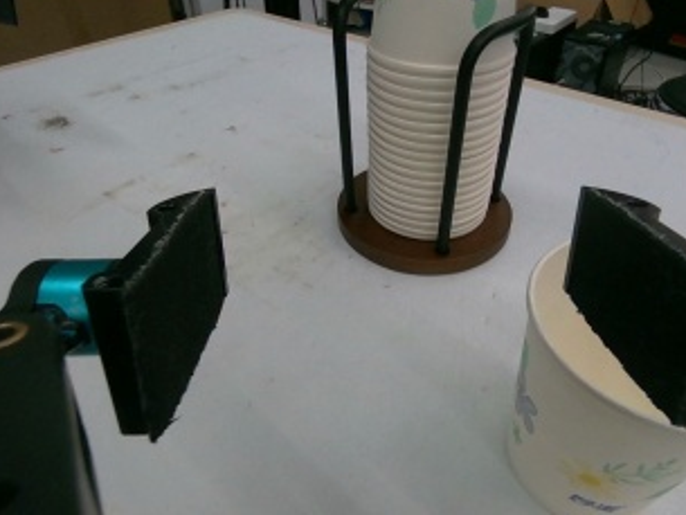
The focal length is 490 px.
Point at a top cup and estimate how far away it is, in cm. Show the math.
Pixel: (435, 10)
Opposite edges: (374, 20), (495, 20)
Size in the image = 495 − 374 = 121 px
Real size ≈ 5.5 cm
Depth = focal length × real size ÷ size in the image = 490 × 5.5 ÷ 121 = 22.3 cm
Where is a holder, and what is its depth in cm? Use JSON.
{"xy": [408, 255], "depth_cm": 26.8}
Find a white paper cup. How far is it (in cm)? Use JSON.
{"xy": [601, 455], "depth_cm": 13.7}
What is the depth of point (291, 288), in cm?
26.2
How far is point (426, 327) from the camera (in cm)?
24.2
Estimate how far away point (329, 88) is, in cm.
47.8
